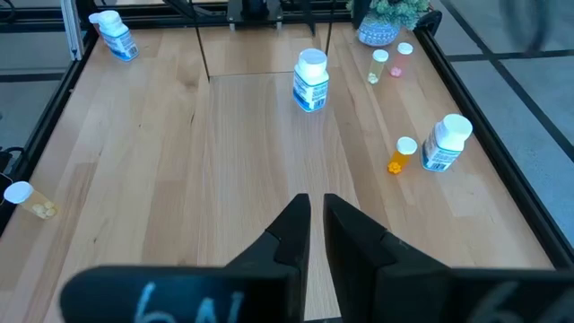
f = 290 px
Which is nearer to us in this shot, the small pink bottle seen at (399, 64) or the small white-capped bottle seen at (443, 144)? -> the small white-capped bottle
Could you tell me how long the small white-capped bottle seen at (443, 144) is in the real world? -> 9.2 centimeters
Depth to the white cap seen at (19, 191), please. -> 35.1 centimeters
